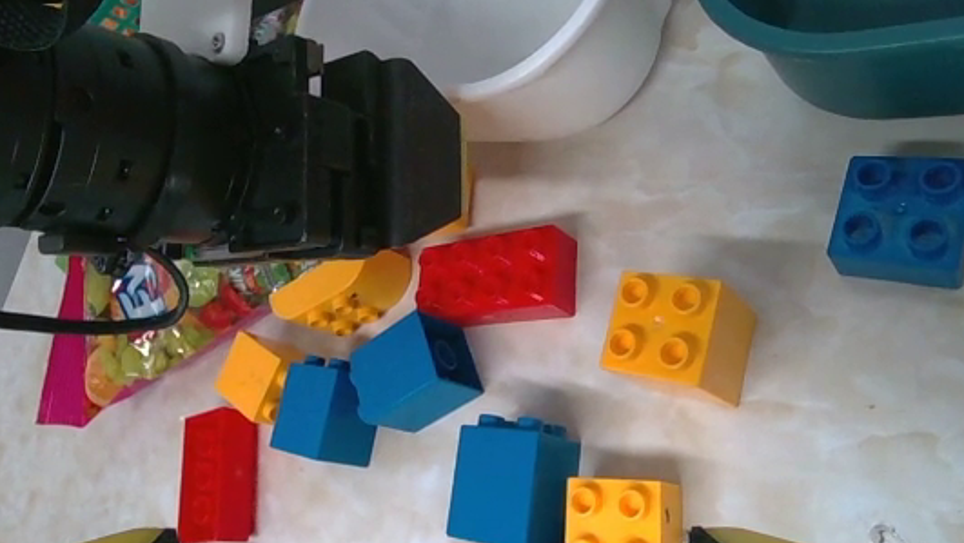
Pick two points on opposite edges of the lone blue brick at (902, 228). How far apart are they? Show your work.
True span ≈ 3.6 cm
Opposite edges: (896, 282), (912, 156)
Apparent span = √((912 − 896)² + (282 − 156)²) = 127 px
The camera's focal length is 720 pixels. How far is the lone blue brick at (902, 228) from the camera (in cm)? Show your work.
Depth = focal length × true span / apparent span = 720 × 3.6 / 127 = 20.4 cm
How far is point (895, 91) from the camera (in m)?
0.193
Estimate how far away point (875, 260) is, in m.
0.197
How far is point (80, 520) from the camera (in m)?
0.448
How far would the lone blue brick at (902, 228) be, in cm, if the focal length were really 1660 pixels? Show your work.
Depth = focal length × true span / apparent span = 1660 × 3.6 / 127 = 47.1 cm
